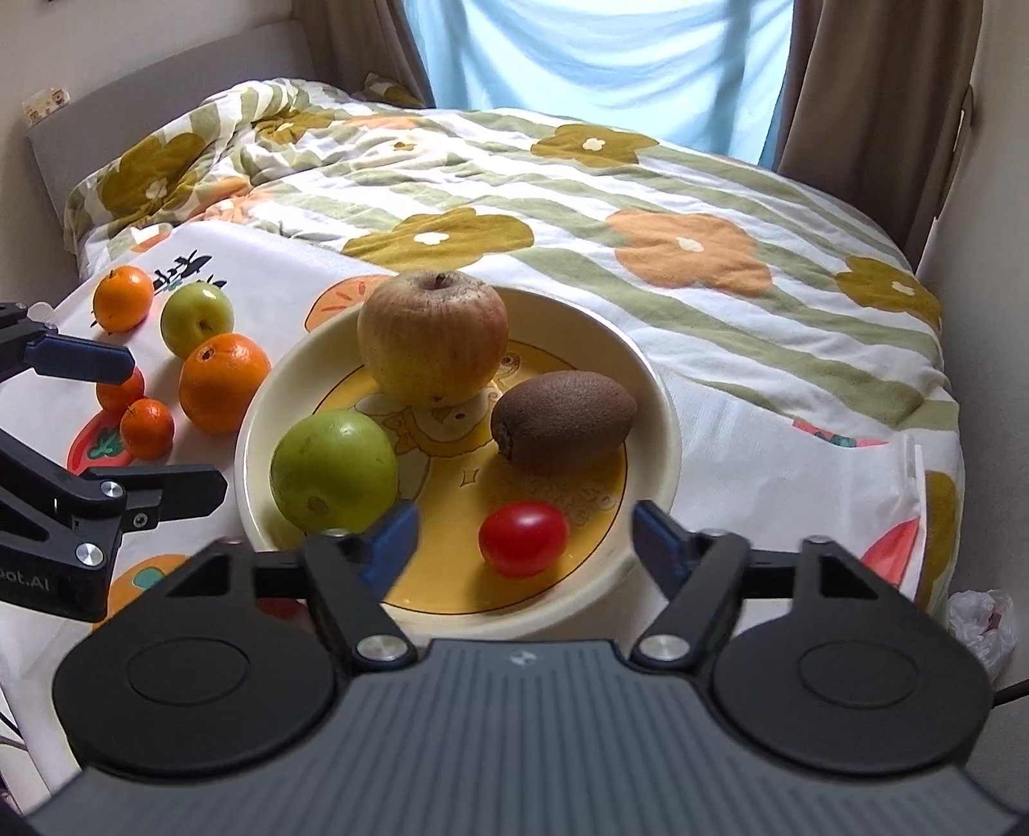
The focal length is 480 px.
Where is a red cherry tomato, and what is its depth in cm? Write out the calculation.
Pixel: (525, 539)
Edge pixels: (485, 558), (565, 518)
Apparent size = √((565 - 485)² + (558 - 518)²) = 89 px
Real size ≈ 3.3 cm
Depth = focal length × real size / apparent size = 480 × 3.3 / 89 = 17.8 cm
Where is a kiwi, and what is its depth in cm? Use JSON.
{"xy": [563, 415], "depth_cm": 19.7}
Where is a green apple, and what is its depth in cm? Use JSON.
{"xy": [333, 469], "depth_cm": 16.6}
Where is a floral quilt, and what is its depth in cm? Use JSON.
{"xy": [579, 192], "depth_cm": 83.6}
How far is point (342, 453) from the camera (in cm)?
16.9
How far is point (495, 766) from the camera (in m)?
0.038
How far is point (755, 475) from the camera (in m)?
0.222
